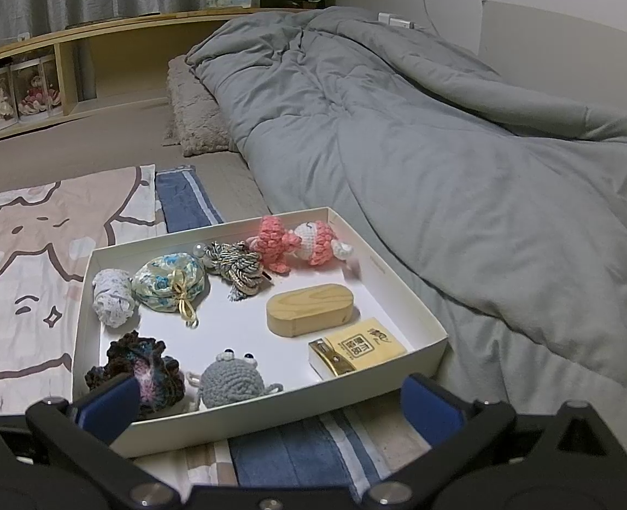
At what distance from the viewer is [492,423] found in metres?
0.074

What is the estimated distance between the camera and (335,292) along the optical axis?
0.421 m

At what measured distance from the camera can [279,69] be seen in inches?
32.28

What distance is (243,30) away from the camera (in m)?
0.879

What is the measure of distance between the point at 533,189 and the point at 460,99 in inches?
13.96

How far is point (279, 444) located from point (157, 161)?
755 mm

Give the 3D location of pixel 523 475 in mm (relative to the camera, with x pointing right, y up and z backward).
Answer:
(37, -36, -55)

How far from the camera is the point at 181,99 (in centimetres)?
93.7

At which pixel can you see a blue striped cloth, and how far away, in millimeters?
[293,455], 288 millimeters

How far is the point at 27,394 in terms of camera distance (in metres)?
0.305

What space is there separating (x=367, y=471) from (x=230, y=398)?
0.124m

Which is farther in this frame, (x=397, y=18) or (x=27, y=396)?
(x=397, y=18)

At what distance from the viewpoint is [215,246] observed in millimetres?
478

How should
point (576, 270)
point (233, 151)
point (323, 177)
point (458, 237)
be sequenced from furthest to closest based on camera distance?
point (233, 151)
point (323, 177)
point (458, 237)
point (576, 270)

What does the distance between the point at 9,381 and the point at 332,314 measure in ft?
1.137

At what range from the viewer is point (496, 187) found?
1.337ft

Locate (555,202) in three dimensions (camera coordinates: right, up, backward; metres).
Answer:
(0.257, 0.057, -0.373)

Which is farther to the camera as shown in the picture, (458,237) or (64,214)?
(64,214)

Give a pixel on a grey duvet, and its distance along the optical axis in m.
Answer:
[457,160], 0.463 m
